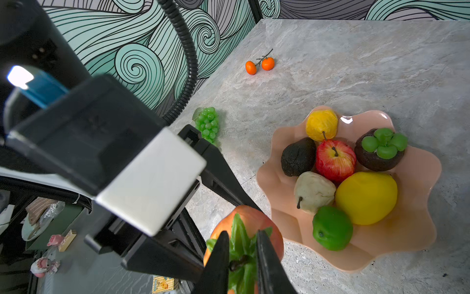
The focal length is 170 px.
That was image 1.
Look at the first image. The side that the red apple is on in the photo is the right.
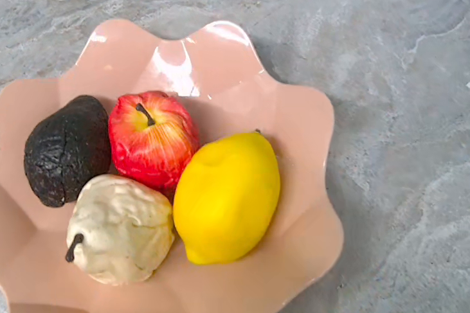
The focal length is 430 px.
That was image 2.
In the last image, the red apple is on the left.
